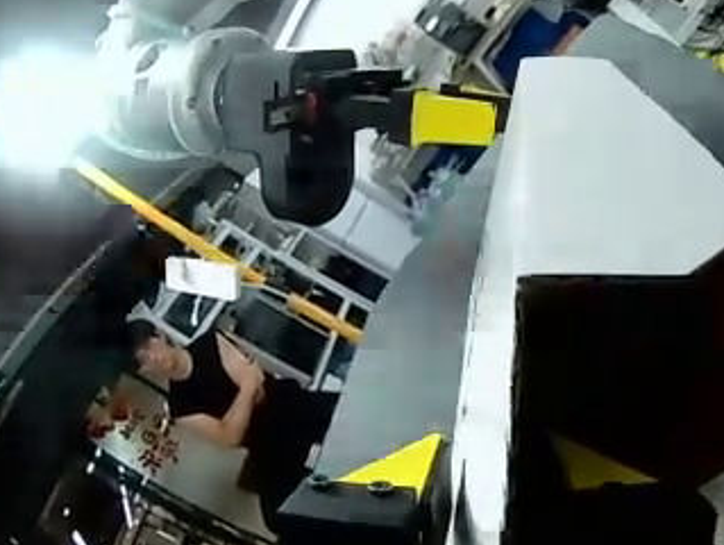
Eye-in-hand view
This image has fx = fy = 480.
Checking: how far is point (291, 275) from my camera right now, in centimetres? 417.0 cm
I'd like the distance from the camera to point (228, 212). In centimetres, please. 438.4 cm
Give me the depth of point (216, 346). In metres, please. 2.042 m
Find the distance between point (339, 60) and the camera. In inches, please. 11.3 in
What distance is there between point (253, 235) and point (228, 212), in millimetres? 335 mm
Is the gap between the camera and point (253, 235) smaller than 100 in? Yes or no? no
